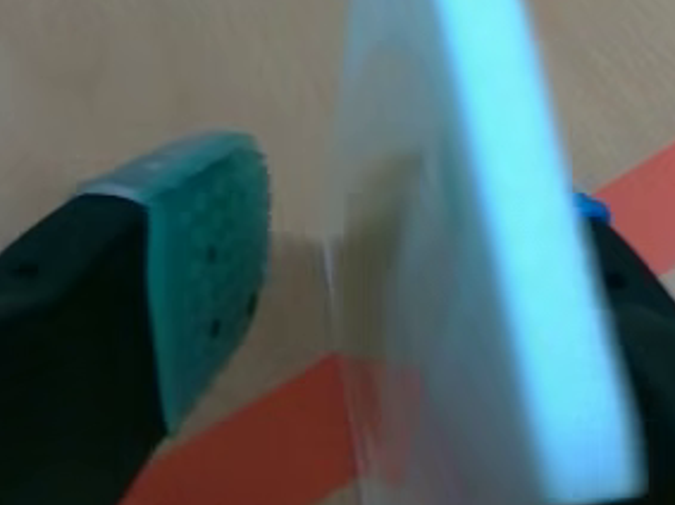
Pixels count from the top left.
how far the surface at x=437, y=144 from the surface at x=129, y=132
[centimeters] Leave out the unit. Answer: 12.3
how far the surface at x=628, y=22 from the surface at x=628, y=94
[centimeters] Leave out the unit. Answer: 1.8
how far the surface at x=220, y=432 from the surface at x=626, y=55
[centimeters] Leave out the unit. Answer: 11.1
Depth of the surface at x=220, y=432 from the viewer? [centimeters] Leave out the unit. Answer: 16.7
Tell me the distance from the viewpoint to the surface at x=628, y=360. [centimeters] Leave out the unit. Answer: 7.8
